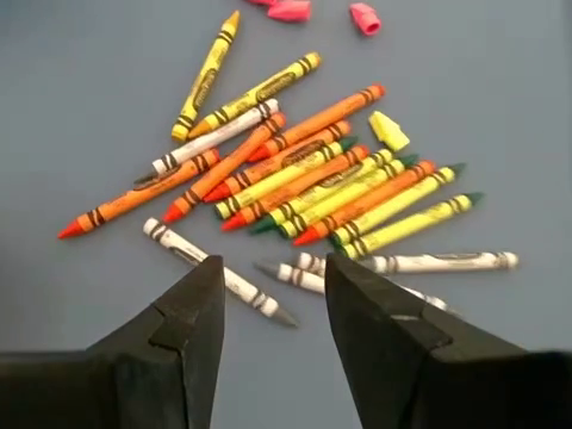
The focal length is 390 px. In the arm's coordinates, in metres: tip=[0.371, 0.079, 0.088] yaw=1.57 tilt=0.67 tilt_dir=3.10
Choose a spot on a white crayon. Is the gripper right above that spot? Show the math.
White crayon: pixel (241, 287)
Where the gripper would land: (255, 304)
Error right in the picture ≈ -0.007 m
Error up in the picture ≈ 0.008 m
Picture right, in the arm's axes = (cos(yaw), sin(yaw)) = (cos(1.57), sin(1.57)) = (0.001, 1.000)
Picture up, in the arm's axes = (-sin(yaw), cos(yaw)) = (-1.000, 0.001)
Move = error right × picture right + error up × picture up = -0.007 × (0.001, 1.000) + 0.008 × (-1.000, 0.001) = (-0.008, -0.007) m
Goal = tip + move = (0.371, 0.079) + (-0.008, -0.007) = (0.363, 0.072) m
Length of the move = √((-0.008)² + (-0.007)²) = 0.011 m
Lined up (within 0.02 m)? 0.011 < 0.02, so yes
